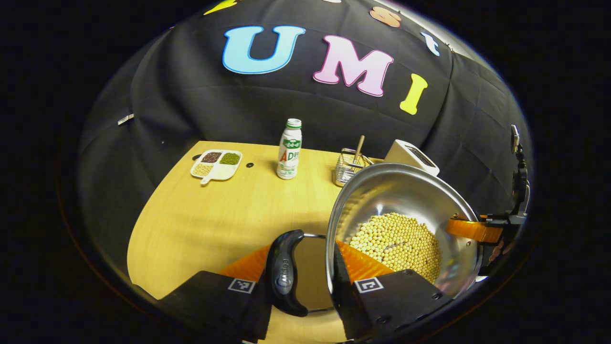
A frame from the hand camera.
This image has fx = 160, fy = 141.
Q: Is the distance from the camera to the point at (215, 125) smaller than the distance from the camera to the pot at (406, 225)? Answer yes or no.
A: No
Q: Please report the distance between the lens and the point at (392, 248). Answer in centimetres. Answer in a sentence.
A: The point at (392, 248) lies at roughly 15.9 centimetres from the camera.
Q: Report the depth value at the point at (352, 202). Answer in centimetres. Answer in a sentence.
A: Seen from the camera, the point at (352, 202) lies at a depth of 17.5 centimetres.
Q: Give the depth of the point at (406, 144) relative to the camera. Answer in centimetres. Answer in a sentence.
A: In camera coordinates, the point at (406, 144) has a depth of 54.0 centimetres.
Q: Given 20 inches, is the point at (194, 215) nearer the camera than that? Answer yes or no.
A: Yes
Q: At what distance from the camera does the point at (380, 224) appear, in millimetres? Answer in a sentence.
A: The point at (380, 224) appears at a camera distance of 192 millimetres.
